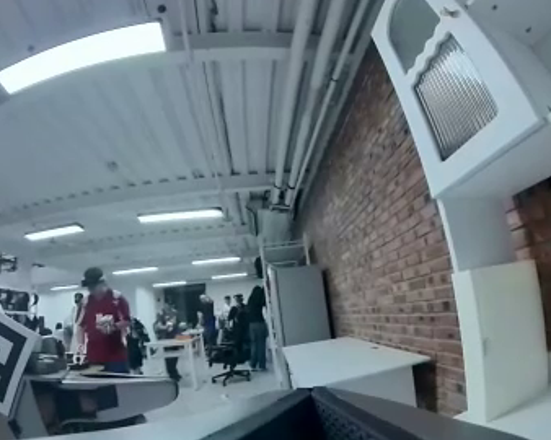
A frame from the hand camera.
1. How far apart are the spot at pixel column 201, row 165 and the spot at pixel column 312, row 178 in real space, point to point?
approximately 128 cm
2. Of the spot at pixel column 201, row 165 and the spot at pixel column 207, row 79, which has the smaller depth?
the spot at pixel column 207, row 79
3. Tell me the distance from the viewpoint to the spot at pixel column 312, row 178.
approximately 279 cm
